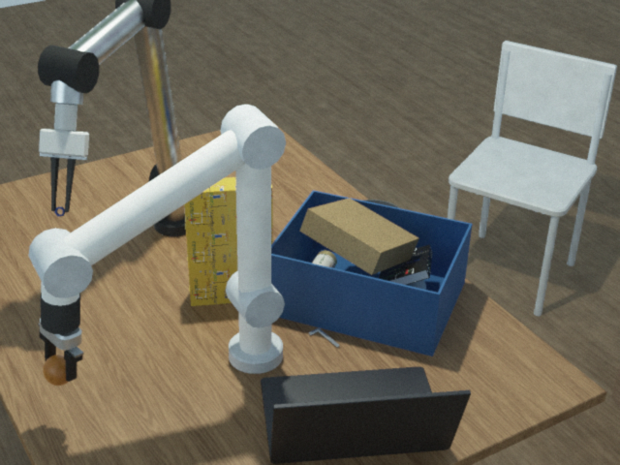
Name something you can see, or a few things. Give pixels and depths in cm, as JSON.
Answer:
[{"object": "laptop", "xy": [357, 417], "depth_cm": 175.8}]

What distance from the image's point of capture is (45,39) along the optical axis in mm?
5755

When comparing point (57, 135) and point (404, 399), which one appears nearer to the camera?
point (404, 399)

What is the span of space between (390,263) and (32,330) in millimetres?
820

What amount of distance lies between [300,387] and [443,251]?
0.541 m

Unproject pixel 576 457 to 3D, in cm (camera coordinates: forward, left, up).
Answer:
(301.3, -82.3, -69.5)

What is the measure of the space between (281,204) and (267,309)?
698 mm

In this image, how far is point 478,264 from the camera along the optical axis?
12.719 feet

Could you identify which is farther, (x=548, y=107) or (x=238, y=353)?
(x=548, y=107)

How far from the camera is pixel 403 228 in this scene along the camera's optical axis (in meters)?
2.360

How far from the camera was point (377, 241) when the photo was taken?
2.153m

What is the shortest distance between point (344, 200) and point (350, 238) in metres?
0.197

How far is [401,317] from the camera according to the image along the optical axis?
2.122 meters

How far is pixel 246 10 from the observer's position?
6.214 meters

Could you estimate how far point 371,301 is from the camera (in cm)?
213.0

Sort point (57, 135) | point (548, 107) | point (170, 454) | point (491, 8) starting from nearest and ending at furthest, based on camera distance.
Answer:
point (170, 454), point (57, 135), point (548, 107), point (491, 8)

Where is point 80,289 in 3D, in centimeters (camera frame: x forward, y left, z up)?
(176.5, 41.4, -10.2)

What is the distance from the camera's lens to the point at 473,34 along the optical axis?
5.933 m
